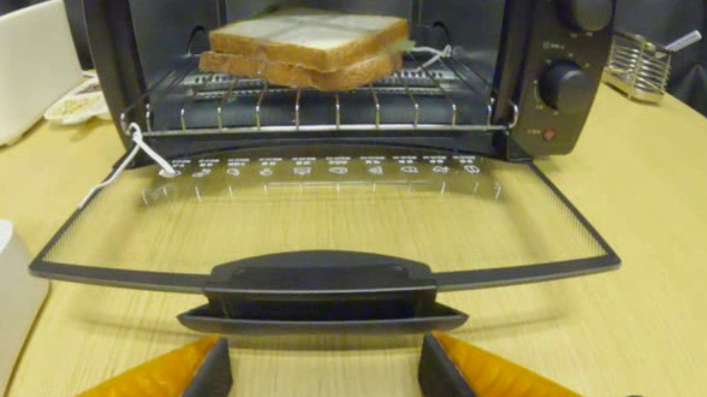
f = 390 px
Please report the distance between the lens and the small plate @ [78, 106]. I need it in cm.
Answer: 35.4 cm
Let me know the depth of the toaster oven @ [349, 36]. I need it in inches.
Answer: 8.0 in
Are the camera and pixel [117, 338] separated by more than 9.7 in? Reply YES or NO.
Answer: NO
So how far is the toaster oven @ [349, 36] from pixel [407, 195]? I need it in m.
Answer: 0.112 m
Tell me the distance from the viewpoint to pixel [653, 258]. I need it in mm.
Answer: 178 mm
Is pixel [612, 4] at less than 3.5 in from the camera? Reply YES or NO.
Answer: NO
